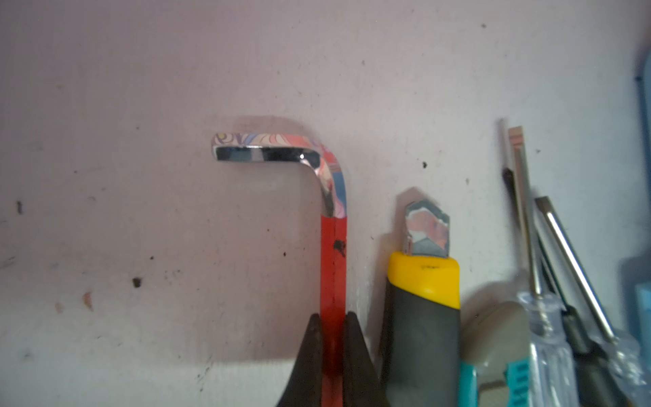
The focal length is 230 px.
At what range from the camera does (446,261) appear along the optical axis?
95 mm

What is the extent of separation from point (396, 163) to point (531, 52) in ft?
0.25

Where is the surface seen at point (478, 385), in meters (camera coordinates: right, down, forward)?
(0.064, 0.074, 0.096)

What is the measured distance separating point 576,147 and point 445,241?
77 millimetres

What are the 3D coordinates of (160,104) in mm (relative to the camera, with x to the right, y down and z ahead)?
(-70, -37, 96)

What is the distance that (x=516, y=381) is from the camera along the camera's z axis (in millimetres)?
98

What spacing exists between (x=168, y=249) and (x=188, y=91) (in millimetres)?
64

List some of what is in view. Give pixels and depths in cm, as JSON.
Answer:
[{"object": "yellow-black knife", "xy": [422, 317], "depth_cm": 9.2}, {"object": "teal knife", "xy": [493, 355], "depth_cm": 9.6}, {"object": "red hex key", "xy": [332, 268], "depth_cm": 8.9}]

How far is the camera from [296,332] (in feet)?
0.34

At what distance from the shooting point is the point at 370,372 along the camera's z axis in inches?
2.55

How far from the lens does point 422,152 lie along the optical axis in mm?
102

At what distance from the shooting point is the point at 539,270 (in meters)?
0.10

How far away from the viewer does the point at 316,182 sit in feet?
0.33

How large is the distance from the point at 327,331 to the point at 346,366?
0.73 inches

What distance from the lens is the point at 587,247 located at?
0.11 m
